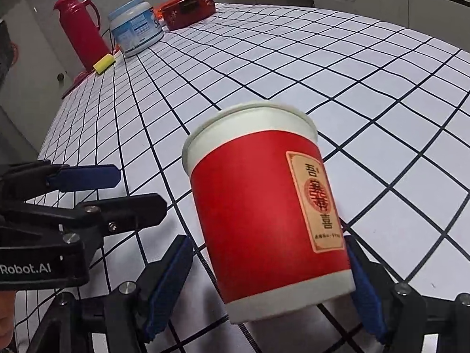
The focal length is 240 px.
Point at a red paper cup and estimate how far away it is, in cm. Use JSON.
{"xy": [268, 219], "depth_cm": 7.4}
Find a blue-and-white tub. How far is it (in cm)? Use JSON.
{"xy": [137, 27], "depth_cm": 50.6}
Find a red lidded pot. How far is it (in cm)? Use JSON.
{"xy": [188, 9], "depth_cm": 54.1}
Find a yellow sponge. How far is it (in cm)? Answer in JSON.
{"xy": [103, 63], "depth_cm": 58.9}
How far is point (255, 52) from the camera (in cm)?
29.1
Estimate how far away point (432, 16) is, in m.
0.871
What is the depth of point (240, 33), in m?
0.368
